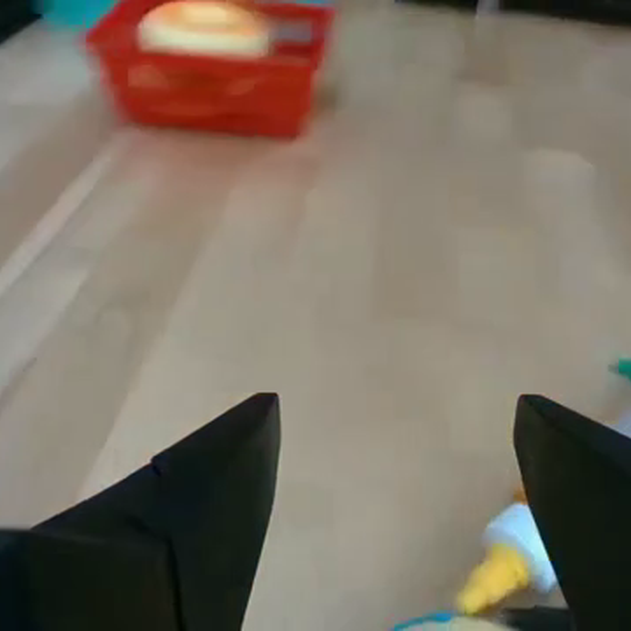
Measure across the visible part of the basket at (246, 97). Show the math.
Real size ≈ 13.7 cm
Opposite edges: (99, 61), (315, 70)
Size in the image = √((315 − 99)² + (70 − 61)²) = 216 px
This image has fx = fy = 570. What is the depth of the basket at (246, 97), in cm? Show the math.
Depth = focal length × real size / size in the image = 570 × 13.7 / 216 = 36.2 cm
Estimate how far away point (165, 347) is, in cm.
26.4
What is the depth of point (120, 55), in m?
0.353
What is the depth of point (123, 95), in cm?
37.6
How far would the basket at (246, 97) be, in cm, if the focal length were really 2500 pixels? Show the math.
Depth = focal length × real size / size in the image = 2500 × 13.7 / 216 = 158.6 cm
